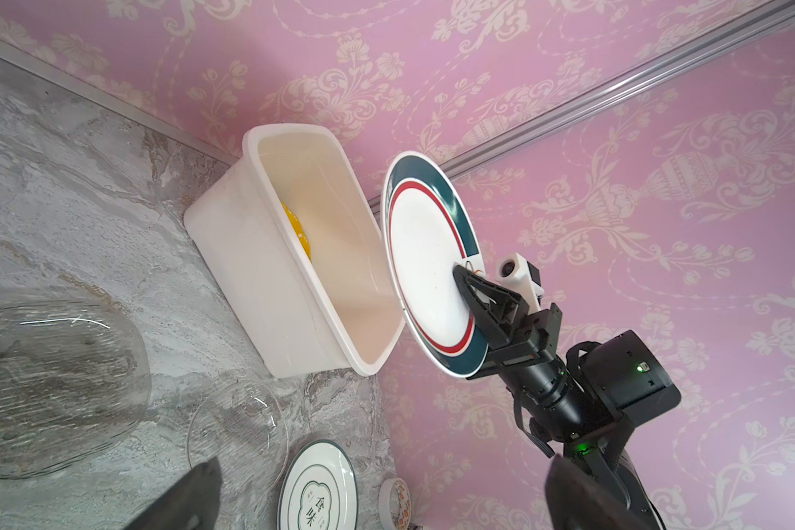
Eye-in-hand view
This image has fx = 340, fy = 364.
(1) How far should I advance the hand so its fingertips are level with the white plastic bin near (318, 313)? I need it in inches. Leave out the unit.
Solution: 12.1
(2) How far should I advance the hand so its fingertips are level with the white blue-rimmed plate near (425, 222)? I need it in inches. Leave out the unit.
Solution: 9.1
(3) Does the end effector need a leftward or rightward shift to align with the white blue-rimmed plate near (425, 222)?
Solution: right
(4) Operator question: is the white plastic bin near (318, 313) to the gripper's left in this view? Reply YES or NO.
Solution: YES
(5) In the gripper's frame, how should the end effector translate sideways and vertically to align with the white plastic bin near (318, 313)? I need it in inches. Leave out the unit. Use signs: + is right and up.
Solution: (-3.1, -5.4)
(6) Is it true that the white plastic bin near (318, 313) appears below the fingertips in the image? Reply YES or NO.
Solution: NO
